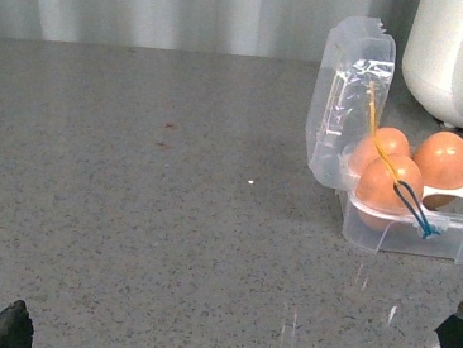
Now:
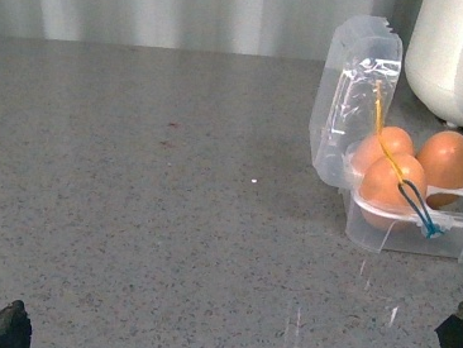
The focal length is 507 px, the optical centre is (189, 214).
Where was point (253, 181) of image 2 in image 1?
[250, 182]
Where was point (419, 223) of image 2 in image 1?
[415, 224]
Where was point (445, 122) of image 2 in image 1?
[442, 122]
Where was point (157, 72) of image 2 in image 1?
[155, 73]
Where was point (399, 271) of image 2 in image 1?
[395, 272]
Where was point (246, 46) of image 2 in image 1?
[243, 47]
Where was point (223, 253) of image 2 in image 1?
[219, 254]
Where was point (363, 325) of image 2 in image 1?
[359, 326]
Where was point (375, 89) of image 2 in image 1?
[368, 90]
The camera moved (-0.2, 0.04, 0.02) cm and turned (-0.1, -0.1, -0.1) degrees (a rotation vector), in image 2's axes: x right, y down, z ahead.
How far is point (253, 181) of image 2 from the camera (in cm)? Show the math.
Match in image 1: (250, 182)
Lens distortion: small
With the camera's turn undone = (250, 182) rotated by (0.1, 0.1, 0.1) degrees = (251, 181)
Disparity in x = 251 - 253 = -2 px, too small to triangulate
Depth ≈ 41.9 cm
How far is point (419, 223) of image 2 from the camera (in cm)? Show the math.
Match in image 1: (415, 224)
Lens distortion: small
With the camera's turn undone = (415, 224) rotated by (0.1, 0.1, 0.1) degrees = (416, 224)
Disparity in x = 416 - 419 = -3 px, too small to triangulate
Depth ≈ 32.1 cm
